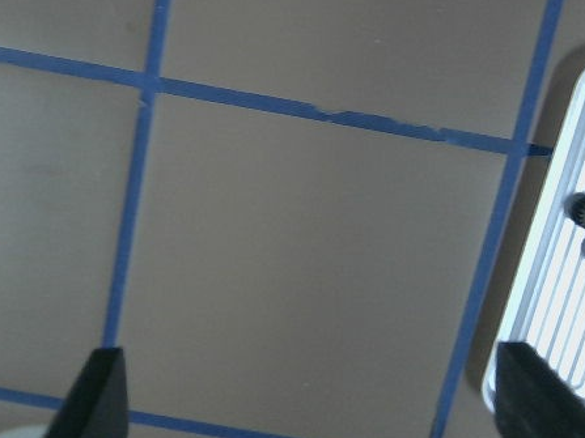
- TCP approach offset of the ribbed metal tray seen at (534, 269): 24.1 cm
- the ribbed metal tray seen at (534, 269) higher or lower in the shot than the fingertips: higher
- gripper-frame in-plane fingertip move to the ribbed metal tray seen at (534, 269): right 17.0 cm, down 5.1 cm
